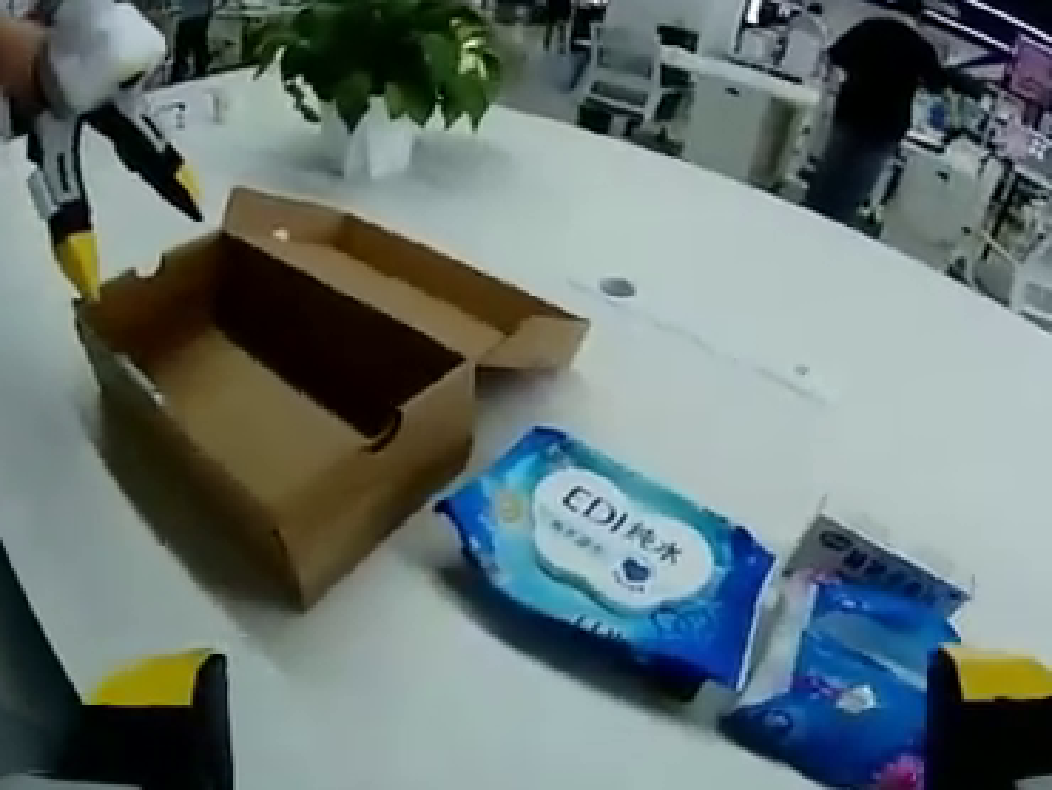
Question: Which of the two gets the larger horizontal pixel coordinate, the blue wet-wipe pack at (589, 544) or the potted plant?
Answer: the blue wet-wipe pack

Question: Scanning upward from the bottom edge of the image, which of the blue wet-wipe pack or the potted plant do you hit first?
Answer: the blue wet-wipe pack

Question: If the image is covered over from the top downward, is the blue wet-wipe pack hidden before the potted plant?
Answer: no

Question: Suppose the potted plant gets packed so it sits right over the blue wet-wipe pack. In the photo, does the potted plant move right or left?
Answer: right

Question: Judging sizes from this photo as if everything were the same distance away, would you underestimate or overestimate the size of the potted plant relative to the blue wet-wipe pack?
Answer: underestimate

